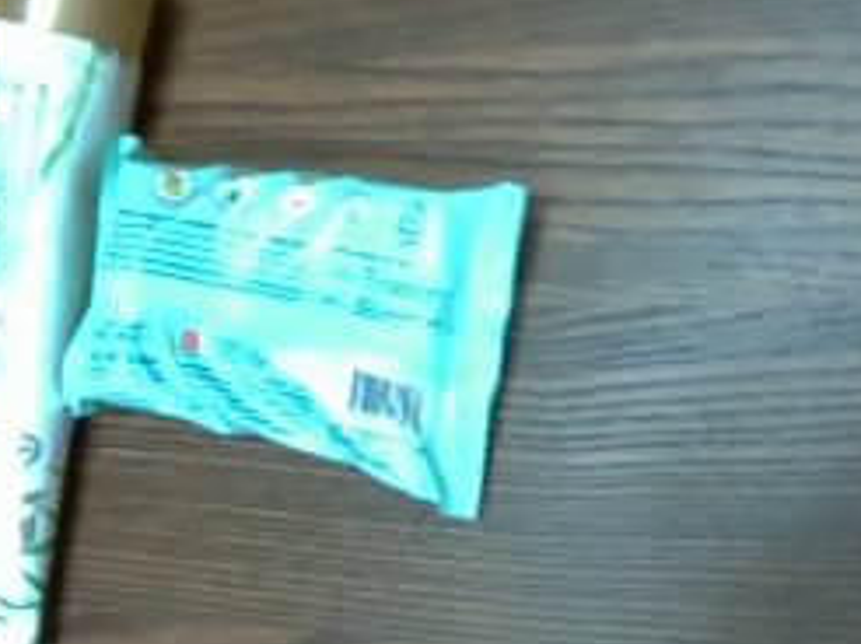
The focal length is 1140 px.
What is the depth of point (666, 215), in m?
0.305
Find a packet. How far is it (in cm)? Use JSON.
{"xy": [295, 320], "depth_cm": 30.5}
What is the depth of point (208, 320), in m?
0.314
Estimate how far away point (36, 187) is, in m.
0.324
